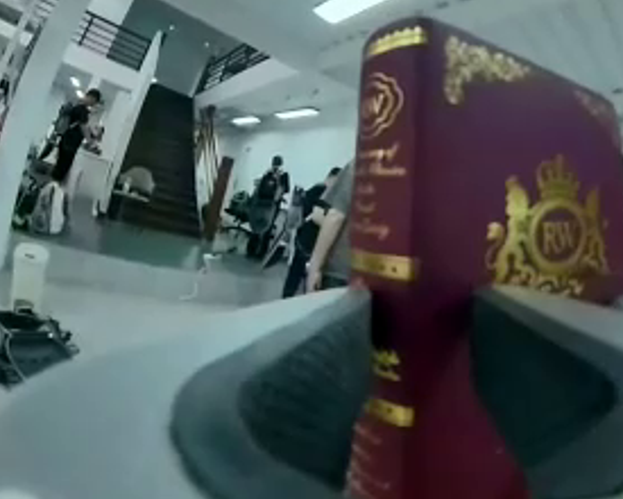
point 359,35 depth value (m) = 2.779
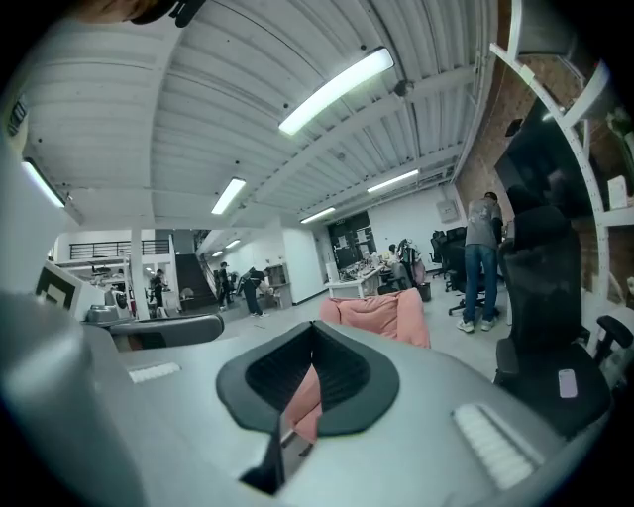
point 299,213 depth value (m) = 4.830
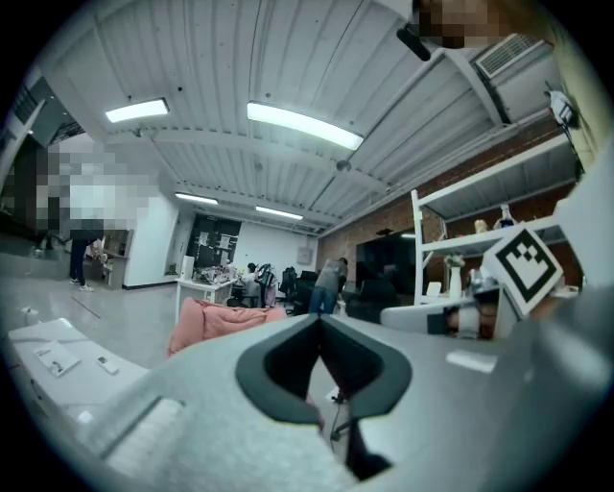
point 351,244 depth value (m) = 3.294
